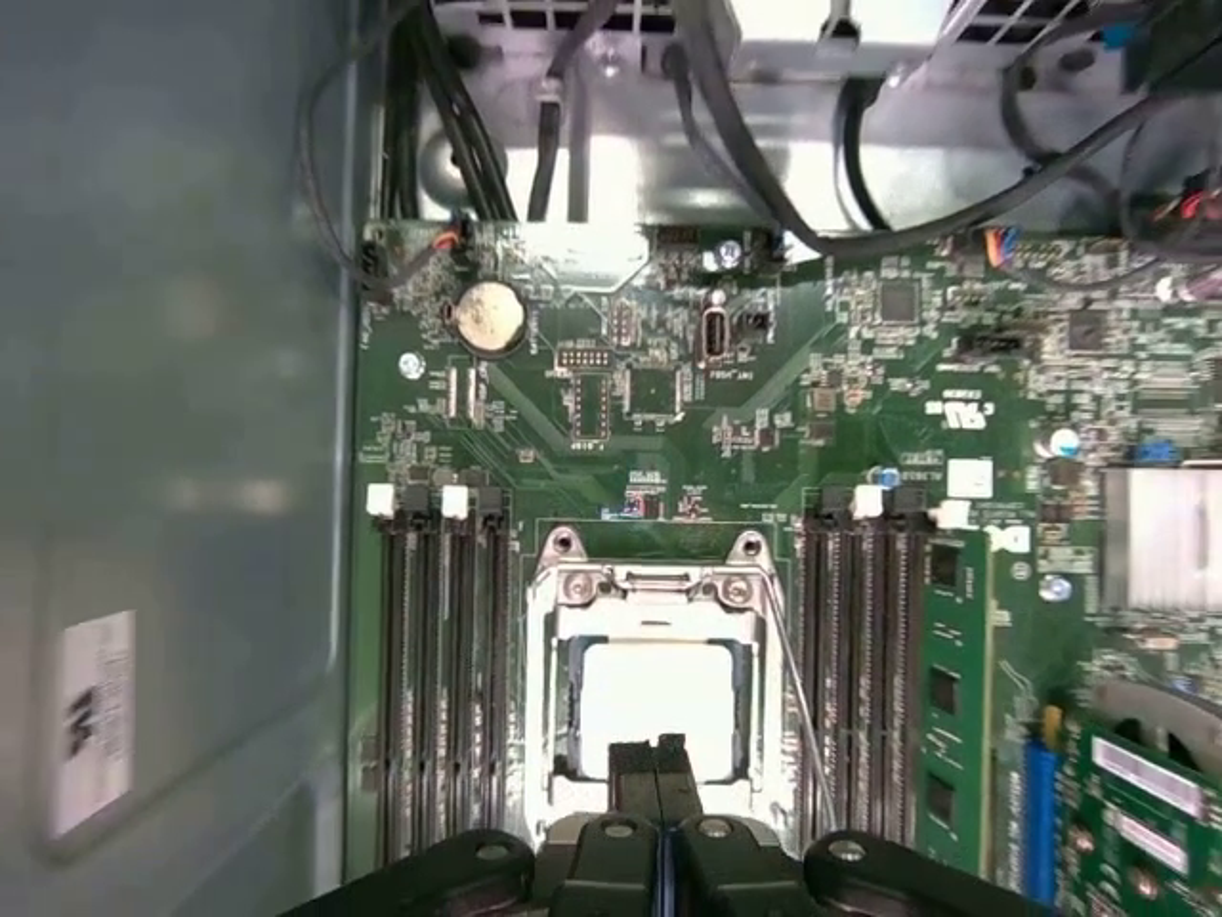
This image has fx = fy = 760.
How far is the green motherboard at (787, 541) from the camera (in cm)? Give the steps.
True span ≈ 17.2 cm
Edge pixels: (782, 834), (793, 254)
Apparent span = √((793 − 782)² + (834 − 254)²) = 580 px
Distance = focal length × true span ÷ apparent span = 760 × 17.2 ÷ 580 = 22.5 cm
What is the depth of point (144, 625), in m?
0.126
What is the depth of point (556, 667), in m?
0.221
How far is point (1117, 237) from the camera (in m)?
0.232
